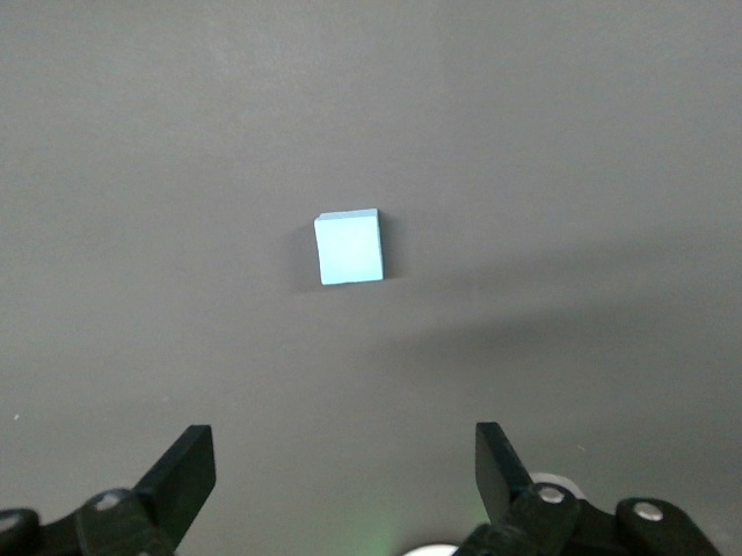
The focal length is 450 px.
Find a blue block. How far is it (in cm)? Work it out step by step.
Pixel: (349, 240)
Opposite edges: (345, 212), (352, 281)
Apparent size = sqrt((352 - 345)^2 + (281 - 212)^2) = 69 px
True size ≈ 6.6 cm
Distance from the camera = focal length * true size / apparent size = 450 * 6.6 / 69 = 43.0 cm
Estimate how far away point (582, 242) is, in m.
0.477
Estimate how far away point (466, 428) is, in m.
0.536
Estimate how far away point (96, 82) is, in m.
0.443
